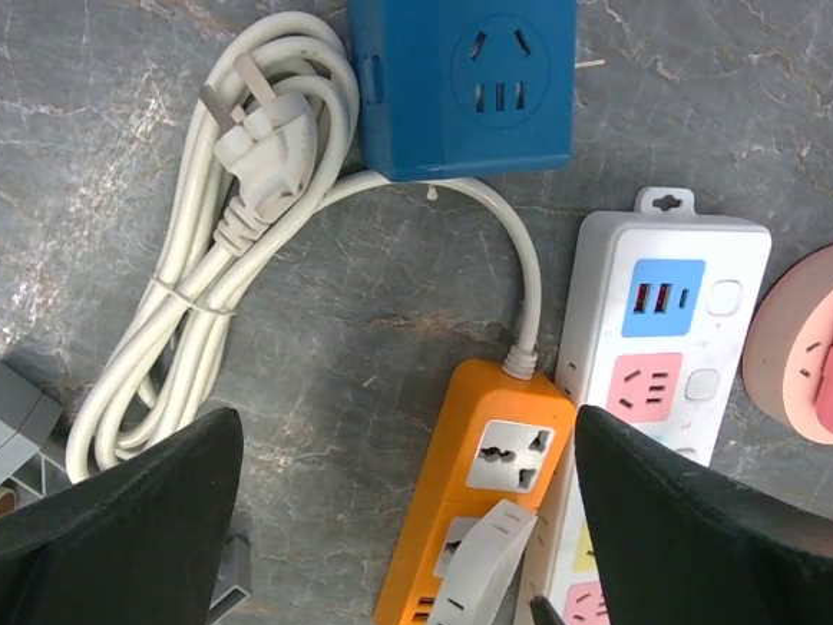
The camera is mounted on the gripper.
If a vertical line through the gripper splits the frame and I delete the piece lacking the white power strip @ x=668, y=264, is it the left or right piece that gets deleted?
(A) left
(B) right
(A) left
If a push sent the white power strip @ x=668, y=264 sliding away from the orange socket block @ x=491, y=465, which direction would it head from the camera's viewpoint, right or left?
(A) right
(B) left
(A) right
